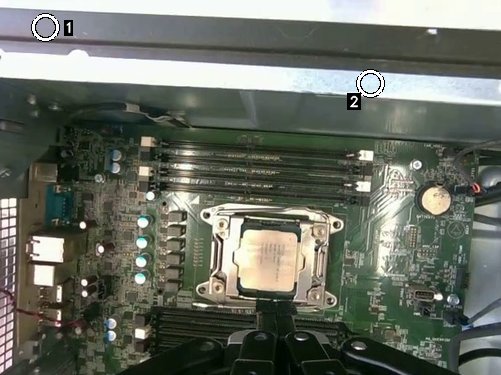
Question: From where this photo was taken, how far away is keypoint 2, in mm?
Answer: 86

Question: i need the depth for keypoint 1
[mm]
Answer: 91

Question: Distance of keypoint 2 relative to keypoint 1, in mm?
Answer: 91

